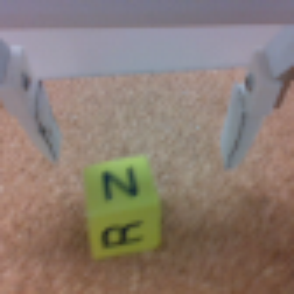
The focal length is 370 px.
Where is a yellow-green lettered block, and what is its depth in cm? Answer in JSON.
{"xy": [124, 208], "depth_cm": 17.0}
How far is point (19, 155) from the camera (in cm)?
24.6
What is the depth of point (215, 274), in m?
0.183
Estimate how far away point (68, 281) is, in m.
0.182
